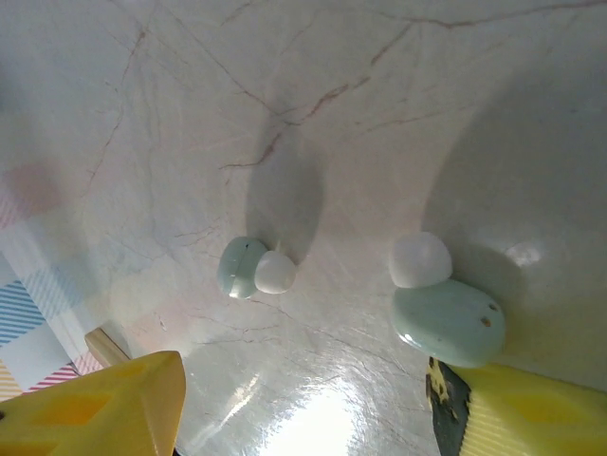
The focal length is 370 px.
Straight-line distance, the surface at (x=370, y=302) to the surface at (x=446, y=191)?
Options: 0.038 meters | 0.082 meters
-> 0.038 meters
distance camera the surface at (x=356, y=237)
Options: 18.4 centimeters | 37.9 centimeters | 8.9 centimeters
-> 8.9 centimeters
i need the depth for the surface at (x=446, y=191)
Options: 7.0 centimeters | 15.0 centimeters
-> 7.0 centimeters
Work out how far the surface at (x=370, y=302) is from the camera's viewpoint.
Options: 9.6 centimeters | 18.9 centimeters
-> 9.6 centimeters
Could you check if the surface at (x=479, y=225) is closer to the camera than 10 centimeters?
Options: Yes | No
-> Yes
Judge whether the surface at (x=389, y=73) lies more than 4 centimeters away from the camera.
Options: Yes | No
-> Yes
